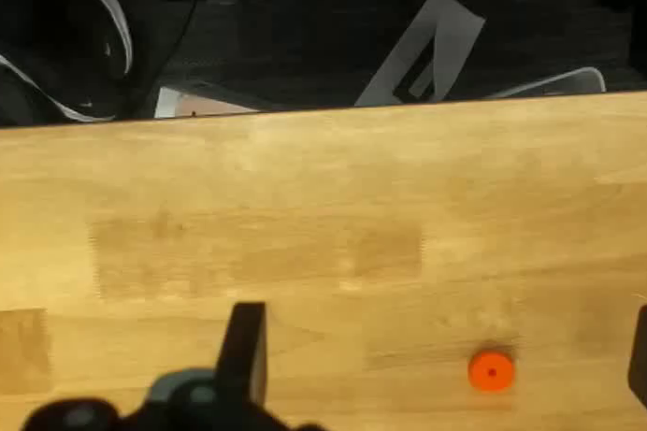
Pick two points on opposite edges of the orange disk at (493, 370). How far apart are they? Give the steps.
Physical size ≈ 3.9 cm
Edge pixels: (468, 370), (514, 370)
Size in the image = 514 − 468 = 46 px
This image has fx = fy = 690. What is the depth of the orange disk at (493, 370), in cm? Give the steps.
Depth = focal length × physical size ÷ size in the image = 690 × 3.9 ÷ 46 = 58.5 cm
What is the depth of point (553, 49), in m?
1.313
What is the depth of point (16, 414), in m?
0.607
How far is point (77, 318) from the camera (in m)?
0.580
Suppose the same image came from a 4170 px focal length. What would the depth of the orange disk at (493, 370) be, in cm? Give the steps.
Depth = focal length × physical size ÷ size in the image = 4170 × 3.9 ÷ 46 = 353.5 cm
